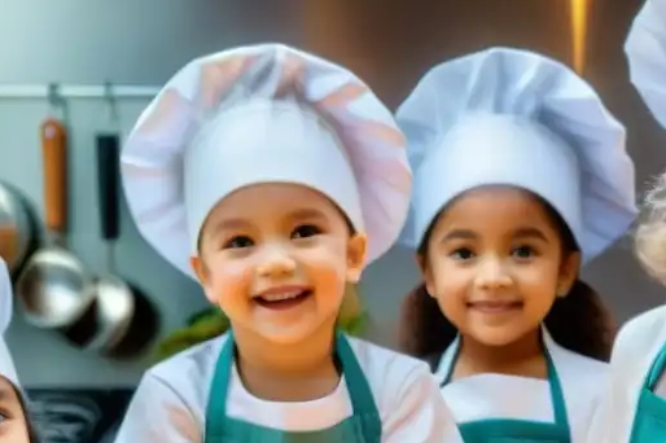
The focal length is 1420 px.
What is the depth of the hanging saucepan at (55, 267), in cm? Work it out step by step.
Opposite edges: (48, 89), (87, 312)
Actual span ~ 35.9 cm
Apparent span = sqrt((87 - 48)**2 + (312 - 89)**2) = 226 px
Distance = focal length * actual span / apparent span = 1420 * 35.9 / 226 = 225.6 cm
